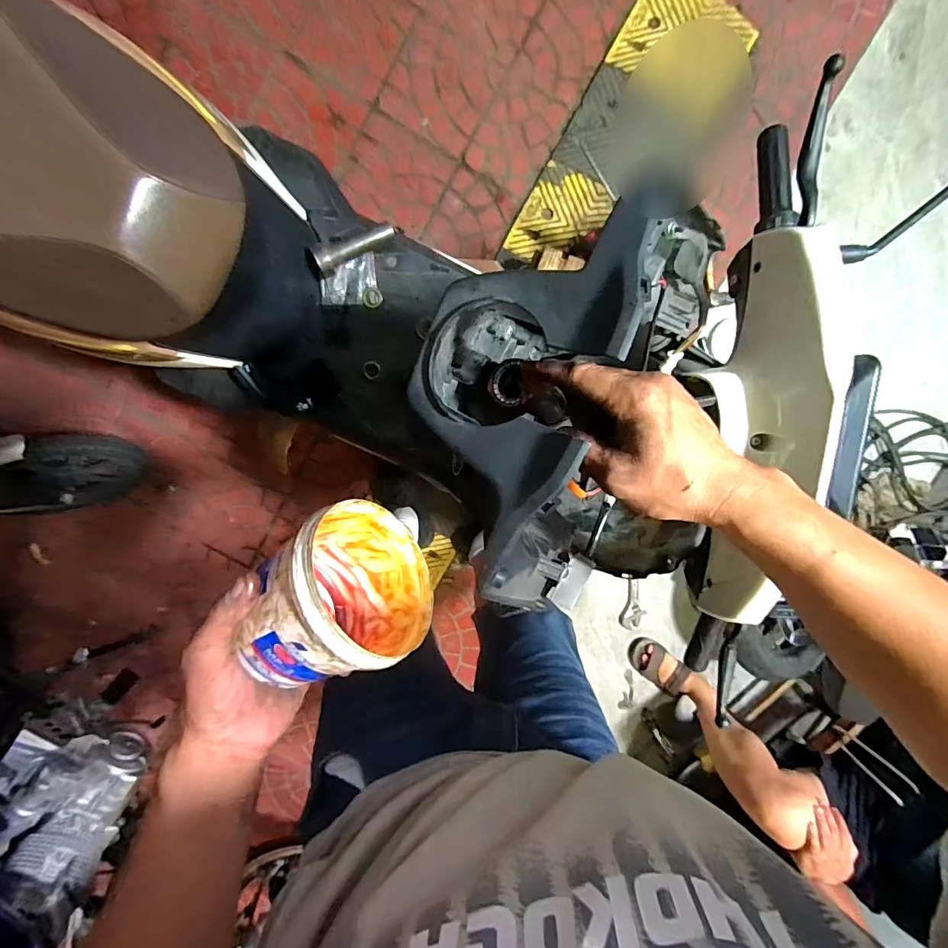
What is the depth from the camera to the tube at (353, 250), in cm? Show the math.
Opposite edges: (316, 270), (396, 227)
Actual span across the line of sight ≈ 15.4 cm
Span in pixels = √((396 − 316)² + (270 − 227)²) = 91 px
Focal length ≈ 450 px
Distance from the camera = focal length × actual span ÷ span in pixels = 450 × 15.4 ÷ 91 = 76.2 cm
